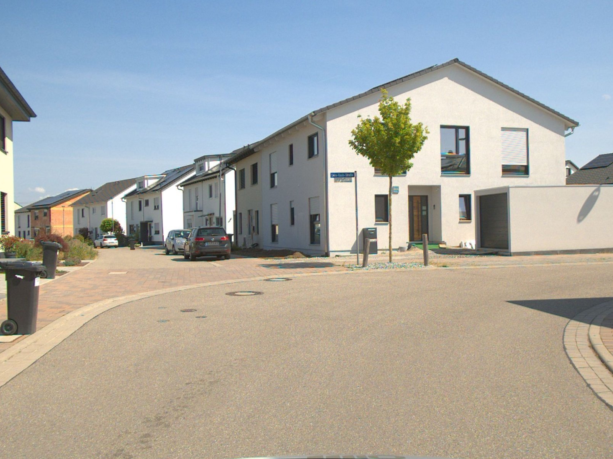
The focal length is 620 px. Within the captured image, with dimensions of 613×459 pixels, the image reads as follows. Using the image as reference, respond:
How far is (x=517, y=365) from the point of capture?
21.7 ft

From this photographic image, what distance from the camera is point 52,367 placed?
659 cm

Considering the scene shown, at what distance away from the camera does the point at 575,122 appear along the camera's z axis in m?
30.8

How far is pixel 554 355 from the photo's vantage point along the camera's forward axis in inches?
281

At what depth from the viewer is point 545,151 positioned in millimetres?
30259

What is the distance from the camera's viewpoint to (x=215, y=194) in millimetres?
54277

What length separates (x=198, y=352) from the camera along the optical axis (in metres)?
7.44

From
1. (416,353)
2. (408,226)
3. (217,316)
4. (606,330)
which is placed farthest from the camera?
(408,226)

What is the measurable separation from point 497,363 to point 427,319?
295cm

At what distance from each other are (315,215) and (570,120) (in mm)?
13632

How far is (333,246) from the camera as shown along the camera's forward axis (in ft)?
88.3

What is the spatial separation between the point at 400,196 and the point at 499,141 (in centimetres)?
591

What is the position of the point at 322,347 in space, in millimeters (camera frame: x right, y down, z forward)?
(199, 1404, 7681)

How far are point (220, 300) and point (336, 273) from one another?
604 cm

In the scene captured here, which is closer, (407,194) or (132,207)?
(407,194)

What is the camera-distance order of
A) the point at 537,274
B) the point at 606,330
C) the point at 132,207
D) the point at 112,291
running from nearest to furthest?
the point at 606,330
the point at 112,291
the point at 537,274
the point at 132,207

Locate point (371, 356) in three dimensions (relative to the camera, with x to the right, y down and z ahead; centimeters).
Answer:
(74, 139, 712)

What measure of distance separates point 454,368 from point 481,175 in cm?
2419

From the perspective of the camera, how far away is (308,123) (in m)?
28.3

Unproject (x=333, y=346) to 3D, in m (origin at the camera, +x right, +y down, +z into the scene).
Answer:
(0.33, 1.39, 7.71)

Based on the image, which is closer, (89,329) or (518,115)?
(89,329)

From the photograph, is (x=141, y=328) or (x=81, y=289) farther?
(x=81, y=289)

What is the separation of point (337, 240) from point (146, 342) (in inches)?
757
